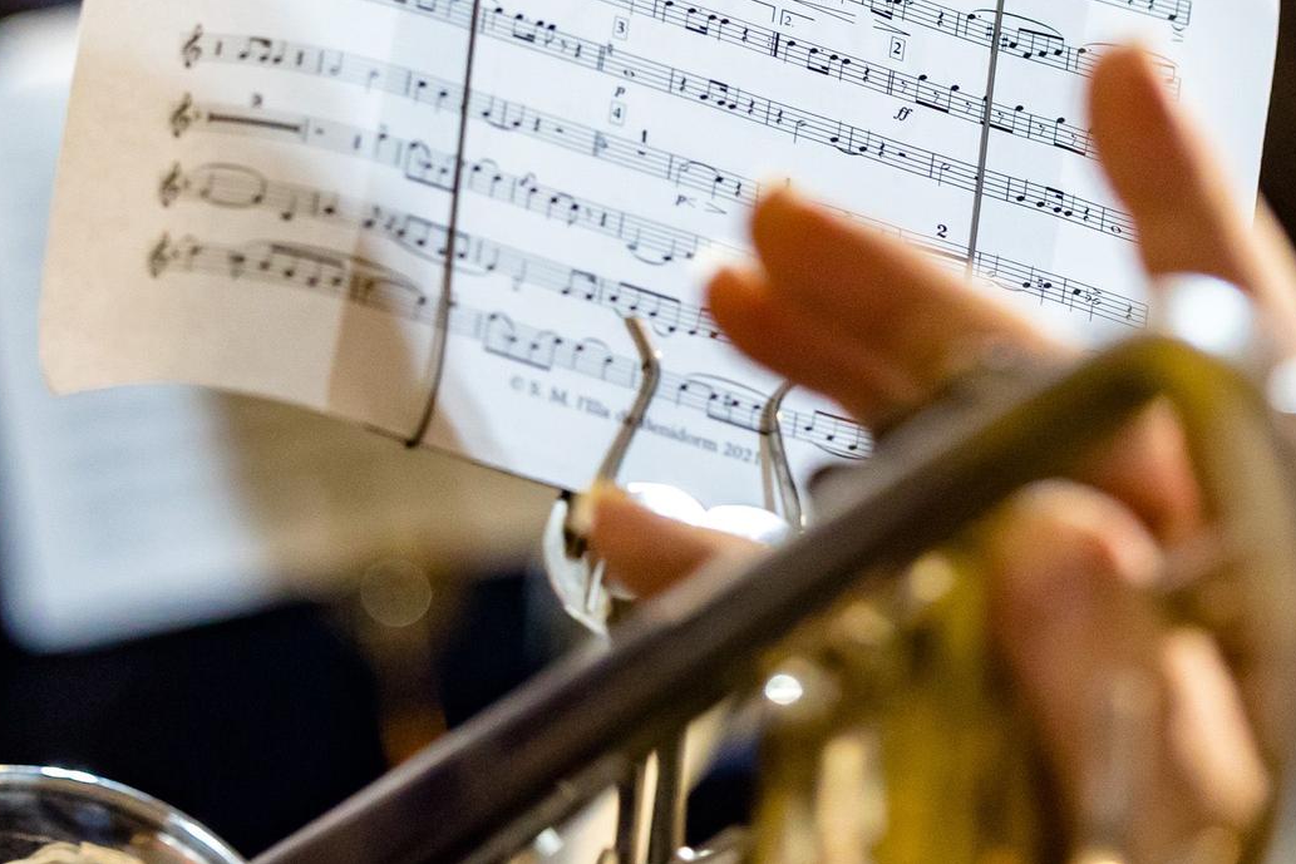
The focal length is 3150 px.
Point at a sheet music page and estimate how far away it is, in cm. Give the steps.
Pixel: (584, 19)
Edge pixels: (82, 29), (1276, 9)
Size in pixels = √((1276 − 82)² + (29 − 9)²) = 1194 px
True size ≈ 20.0 cm
Depth = focal length × true size ÷ size in pixels = 3150 × 20.0 ÷ 1194 = 52.8 cm
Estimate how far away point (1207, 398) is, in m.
0.449
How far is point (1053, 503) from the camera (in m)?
0.472
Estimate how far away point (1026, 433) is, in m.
0.457
